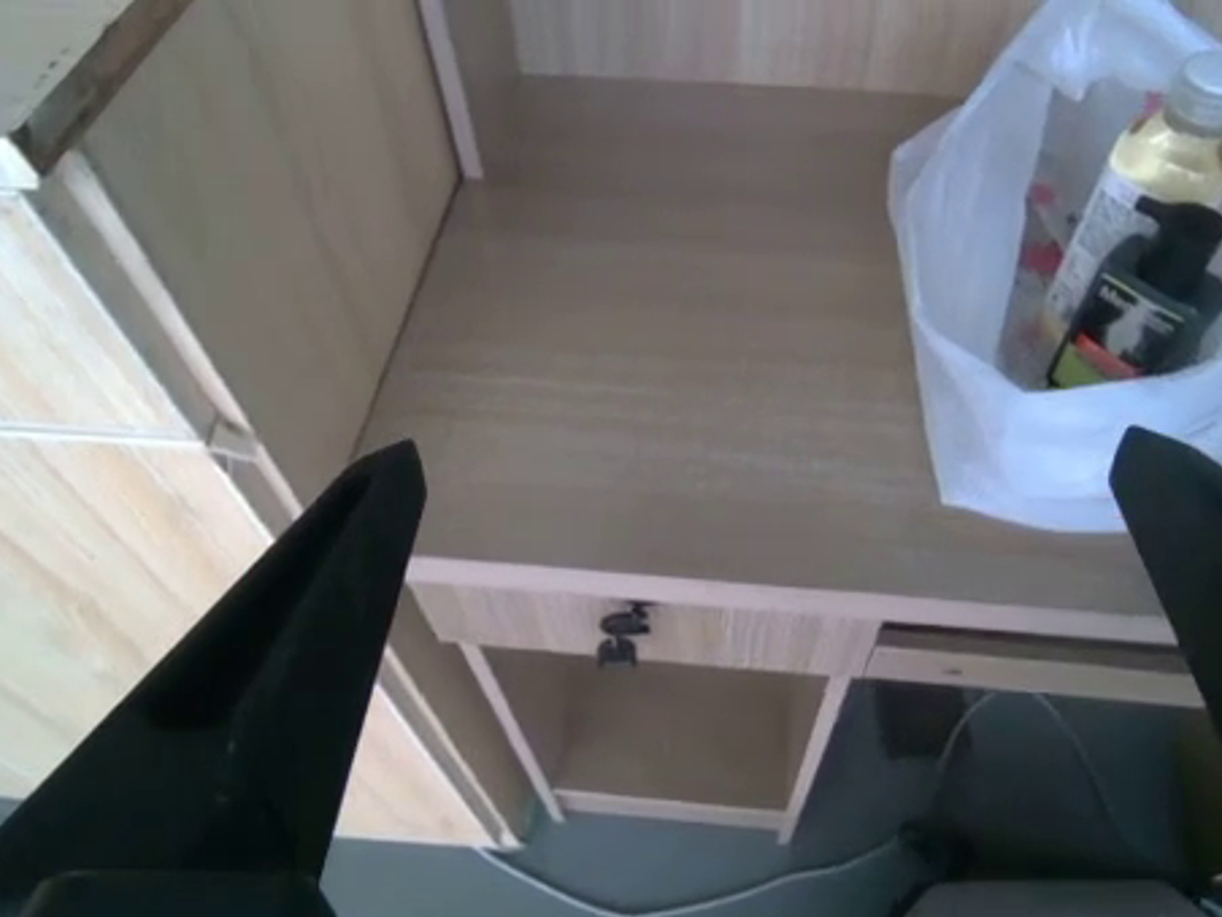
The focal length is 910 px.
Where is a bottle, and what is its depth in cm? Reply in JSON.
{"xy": [1153, 307], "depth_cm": 45.8}
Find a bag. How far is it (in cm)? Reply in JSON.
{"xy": [1009, 158], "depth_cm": 54.7}
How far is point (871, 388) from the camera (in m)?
0.542
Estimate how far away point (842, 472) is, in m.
0.507
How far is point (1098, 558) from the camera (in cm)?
47.4
